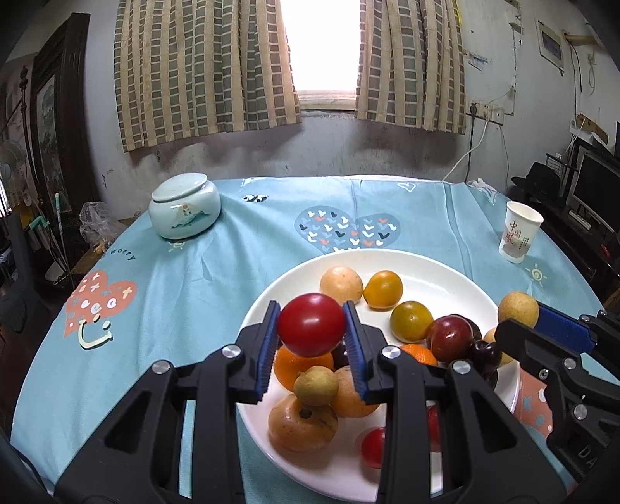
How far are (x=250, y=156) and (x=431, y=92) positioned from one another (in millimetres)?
770

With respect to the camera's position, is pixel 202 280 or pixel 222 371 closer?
pixel 222 371

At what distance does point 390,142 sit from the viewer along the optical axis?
0.901 meters

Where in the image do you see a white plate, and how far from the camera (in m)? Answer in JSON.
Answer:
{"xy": [438, 267], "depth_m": 0.248}

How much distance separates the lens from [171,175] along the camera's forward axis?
99.4 cm

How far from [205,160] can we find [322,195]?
773 millimetres

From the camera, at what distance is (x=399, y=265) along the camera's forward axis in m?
0.264

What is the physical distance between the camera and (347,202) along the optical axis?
42.6 centimetres

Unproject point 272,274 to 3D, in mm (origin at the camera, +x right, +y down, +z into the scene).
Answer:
(-46, 36, 289)

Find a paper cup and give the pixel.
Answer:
[519, 232]

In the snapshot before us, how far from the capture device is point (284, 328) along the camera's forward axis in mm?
102

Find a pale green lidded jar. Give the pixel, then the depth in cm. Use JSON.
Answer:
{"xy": [184, 211], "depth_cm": 33.7}

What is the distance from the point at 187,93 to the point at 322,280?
1005 mm

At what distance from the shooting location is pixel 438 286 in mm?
241

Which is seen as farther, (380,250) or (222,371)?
(380,250)

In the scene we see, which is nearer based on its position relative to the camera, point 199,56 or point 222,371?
point 222,371

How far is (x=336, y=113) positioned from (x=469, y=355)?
36.91 inches

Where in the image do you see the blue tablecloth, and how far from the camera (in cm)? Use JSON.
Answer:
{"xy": [162, 294], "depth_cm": 25.8}

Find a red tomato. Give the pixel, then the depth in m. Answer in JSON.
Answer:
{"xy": [312, 325], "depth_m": 0.099}

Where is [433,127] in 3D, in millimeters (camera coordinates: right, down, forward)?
(436, -416, 684)

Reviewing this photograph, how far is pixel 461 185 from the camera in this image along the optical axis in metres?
0.463

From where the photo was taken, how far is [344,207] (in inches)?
16.31
